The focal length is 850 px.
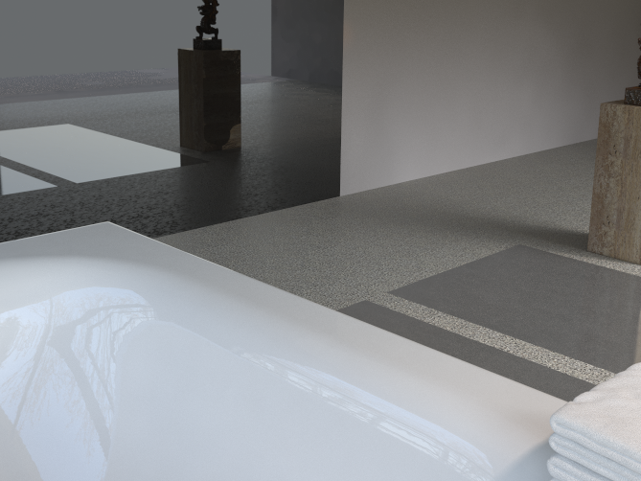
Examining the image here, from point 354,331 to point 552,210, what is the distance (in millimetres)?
3123

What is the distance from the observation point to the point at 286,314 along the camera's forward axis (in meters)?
1.82

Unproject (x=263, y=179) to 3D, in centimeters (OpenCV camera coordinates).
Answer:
(-29, -32, 441)

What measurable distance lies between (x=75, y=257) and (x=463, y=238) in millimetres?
2310

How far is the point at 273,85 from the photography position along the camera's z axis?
431cm

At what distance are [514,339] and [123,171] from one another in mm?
1899

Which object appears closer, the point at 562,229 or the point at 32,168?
the point at 32,168

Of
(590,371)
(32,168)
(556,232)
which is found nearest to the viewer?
(590,371)

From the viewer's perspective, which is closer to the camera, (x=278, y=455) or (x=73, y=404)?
(x=278, y=455)

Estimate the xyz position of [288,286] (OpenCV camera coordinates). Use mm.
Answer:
(-124, 183, 3425)

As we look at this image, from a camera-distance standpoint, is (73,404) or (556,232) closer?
(73,404)

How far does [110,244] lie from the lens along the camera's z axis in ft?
7.45

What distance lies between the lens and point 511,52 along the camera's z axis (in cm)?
569

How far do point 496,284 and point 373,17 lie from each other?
1.93 metres

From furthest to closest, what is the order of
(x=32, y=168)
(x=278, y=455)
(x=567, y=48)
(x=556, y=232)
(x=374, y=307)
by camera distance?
(x=567, y=48) → (x=556, y=232) → (x=32, y=168) → (x=374, y=307) → (x=278, y=455)

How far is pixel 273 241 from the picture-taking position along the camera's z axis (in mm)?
3994

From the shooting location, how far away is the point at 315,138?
4.60 metres

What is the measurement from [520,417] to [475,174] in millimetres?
4136

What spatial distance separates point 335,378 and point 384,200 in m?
3.19

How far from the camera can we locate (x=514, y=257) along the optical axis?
12.5 feet

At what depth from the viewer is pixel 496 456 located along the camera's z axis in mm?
1346

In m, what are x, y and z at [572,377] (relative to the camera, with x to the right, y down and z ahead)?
(0.79, 0.43, 2.66)

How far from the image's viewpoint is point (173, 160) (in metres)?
4.00
